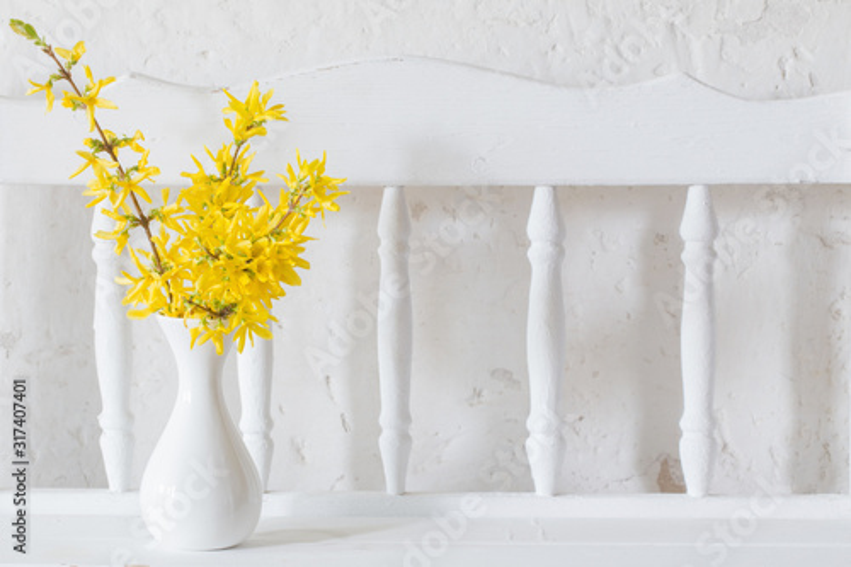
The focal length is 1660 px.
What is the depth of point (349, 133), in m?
1.52
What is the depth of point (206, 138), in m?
1.52
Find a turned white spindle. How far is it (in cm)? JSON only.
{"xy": [696, 343], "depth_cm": 154.0}
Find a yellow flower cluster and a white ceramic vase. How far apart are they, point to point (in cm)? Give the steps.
Yellow flower cluster: at (203, 218), depth ~ 139.7 cm
White ceramic vase: at (199, 458), depth ~ 141.0 cm
Gap in the image plane ~ 20.3 cm
Depth gap = 141.0 - 139.7 = 1.3 cm
Total distance = sqrt(gap in the image plane**2 + depth gap**2) = sqrt(20.3**2 + 1.3**2) = 20.3 cm
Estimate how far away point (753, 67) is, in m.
1.59
